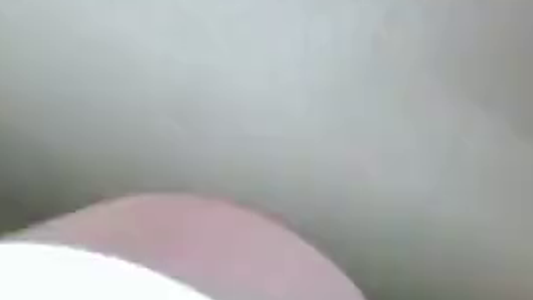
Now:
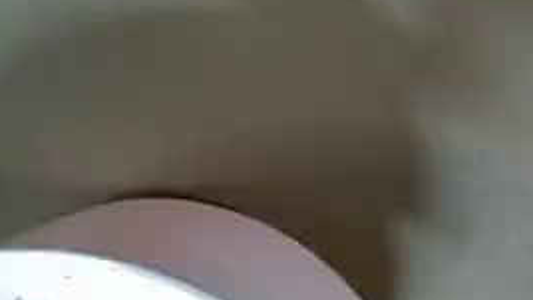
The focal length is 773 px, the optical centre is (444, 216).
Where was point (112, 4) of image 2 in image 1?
out of view
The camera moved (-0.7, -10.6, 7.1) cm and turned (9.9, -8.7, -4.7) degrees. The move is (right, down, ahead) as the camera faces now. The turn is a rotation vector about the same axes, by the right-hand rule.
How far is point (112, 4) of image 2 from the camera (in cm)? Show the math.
Same point in image 1: out of view, so can't triangulate
Depth by eye ≈ 14.7 cm
